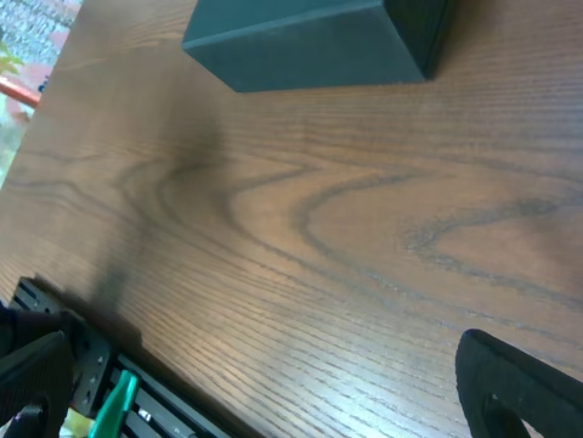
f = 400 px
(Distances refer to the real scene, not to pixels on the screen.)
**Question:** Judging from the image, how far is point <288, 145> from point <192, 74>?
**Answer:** 8.3 in

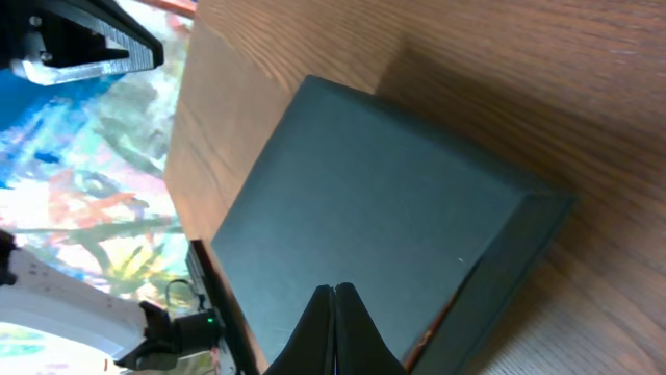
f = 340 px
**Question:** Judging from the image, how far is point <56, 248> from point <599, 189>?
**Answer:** 61.1 in

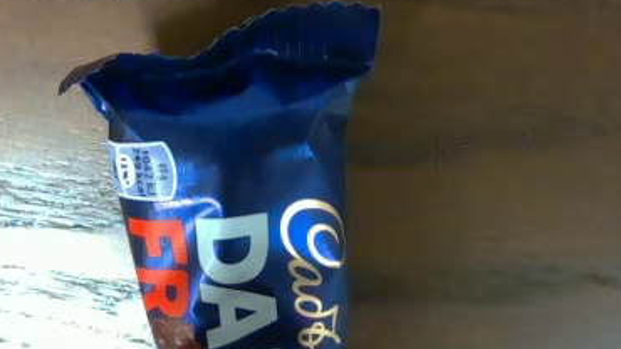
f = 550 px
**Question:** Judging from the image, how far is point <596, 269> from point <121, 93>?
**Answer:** 3.1 in

